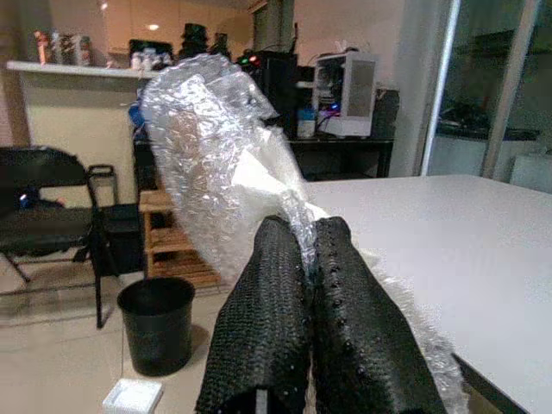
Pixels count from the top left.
[request] the point at (216, 133) further than 0.2m from cam
[A] No [B] Yes
[reply] A
[request] If I'm looking through this camera, how far away is the point at (235, 315)?
[A] 0.062m [B] 0.036m
[reply] A
[request] What's the distance from my viewpoint to the point at (203, 249)?
[A] 0.061m [B] 0.134m [C] 0.013m [D] 0.028m
[reply] B
[request] Now find how far the point at (197, 129) is from the point at (245, 146).
[A] 0.005m [B] 0.002m [C] 0.020m [D] 0.010m
[reply] C
